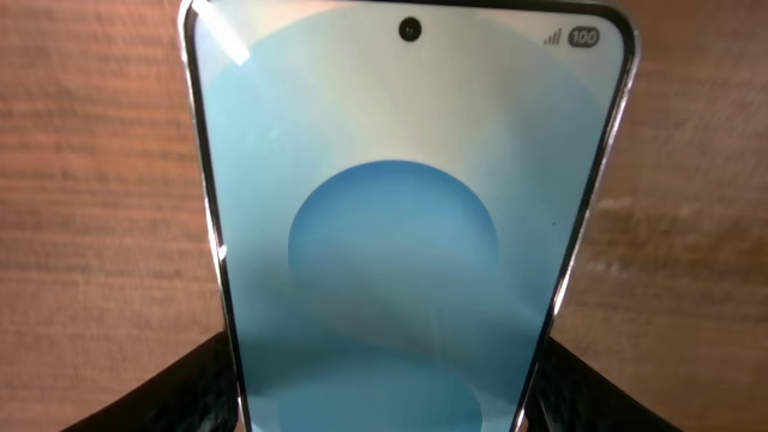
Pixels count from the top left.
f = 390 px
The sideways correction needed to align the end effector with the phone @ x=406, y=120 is 4 mm right.
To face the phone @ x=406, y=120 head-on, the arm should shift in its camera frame up.
